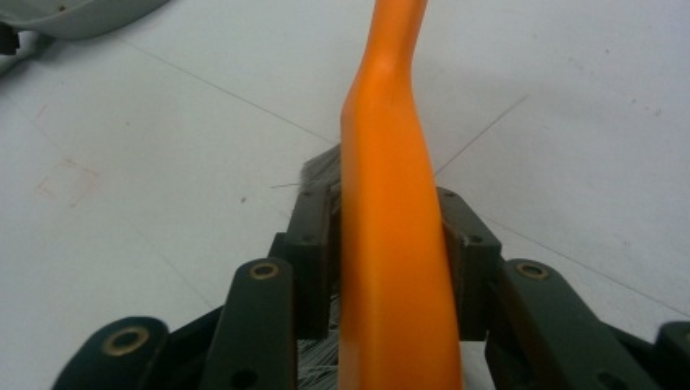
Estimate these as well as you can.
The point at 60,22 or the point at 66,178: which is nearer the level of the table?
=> Of the point at 60,22 and the point at 66,178, the point at 66,178 is lower.
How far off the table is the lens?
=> The camera is 13.5 cm above the table.
